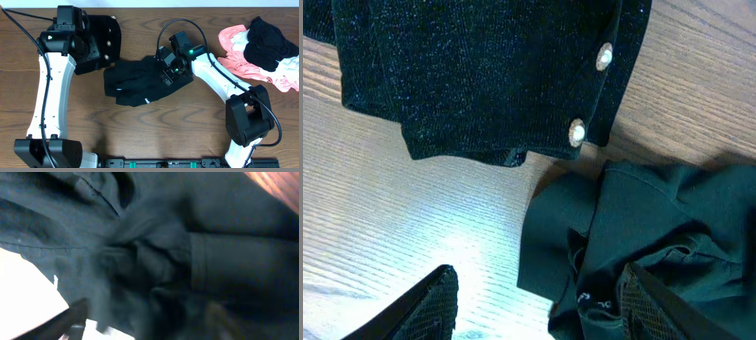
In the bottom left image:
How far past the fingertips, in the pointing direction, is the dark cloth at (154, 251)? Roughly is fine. That'd be 0.07 m.
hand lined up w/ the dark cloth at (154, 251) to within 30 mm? yes
